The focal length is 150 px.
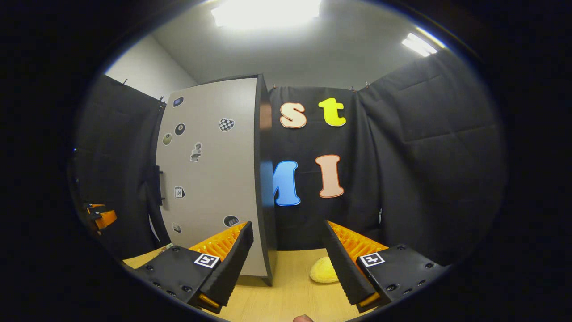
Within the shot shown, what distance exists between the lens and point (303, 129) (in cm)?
100.5

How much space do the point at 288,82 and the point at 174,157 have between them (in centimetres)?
146.4

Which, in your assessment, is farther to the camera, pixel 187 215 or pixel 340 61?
pixel 340 61

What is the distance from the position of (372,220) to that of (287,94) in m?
1.306

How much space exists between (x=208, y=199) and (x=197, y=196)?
0.039 metres

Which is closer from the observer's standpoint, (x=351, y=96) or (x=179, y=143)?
(x=179, y=143)

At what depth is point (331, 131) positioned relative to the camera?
1.015 metres

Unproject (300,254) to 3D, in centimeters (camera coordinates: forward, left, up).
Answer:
(63.7, -7.5, -55.6)

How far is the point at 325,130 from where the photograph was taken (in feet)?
3.331

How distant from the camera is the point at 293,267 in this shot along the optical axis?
0.512m

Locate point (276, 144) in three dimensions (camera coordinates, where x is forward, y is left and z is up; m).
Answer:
(0.964, 0.071, 0.153)

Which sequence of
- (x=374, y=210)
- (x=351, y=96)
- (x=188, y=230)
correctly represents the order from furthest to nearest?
(x=351, y=96) → (x=374, y=210) → (x=188, y=230)

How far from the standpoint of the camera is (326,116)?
104.5 cm

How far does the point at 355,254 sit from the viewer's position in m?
0.076

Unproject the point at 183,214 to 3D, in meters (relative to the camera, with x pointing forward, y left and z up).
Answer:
(0.358, 0.346, -0.189)

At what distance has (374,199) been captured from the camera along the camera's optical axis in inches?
33.15

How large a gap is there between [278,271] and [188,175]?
592 mm

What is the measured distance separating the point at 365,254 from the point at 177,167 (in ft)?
1.716

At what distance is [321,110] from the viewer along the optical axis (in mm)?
1053

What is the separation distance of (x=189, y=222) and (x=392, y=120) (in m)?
1.246

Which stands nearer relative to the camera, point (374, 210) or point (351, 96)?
point (374, 210)

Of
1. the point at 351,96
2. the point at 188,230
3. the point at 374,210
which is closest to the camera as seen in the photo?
the point at 188,230

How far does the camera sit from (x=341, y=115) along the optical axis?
1049mm
